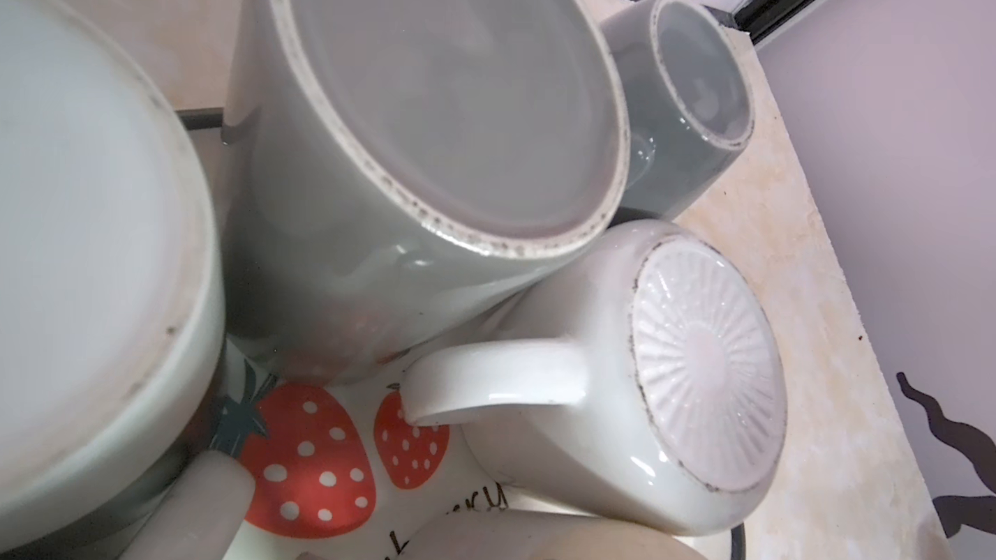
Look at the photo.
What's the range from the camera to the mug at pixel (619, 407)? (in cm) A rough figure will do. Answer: Approximately 12 cm.
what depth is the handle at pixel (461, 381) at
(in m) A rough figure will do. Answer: Approximately 0.12 m.
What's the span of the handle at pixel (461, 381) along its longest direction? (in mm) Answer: Approximately 50 mm.
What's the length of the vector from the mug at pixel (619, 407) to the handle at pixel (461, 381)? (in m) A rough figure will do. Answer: Approximately 0.04 m.
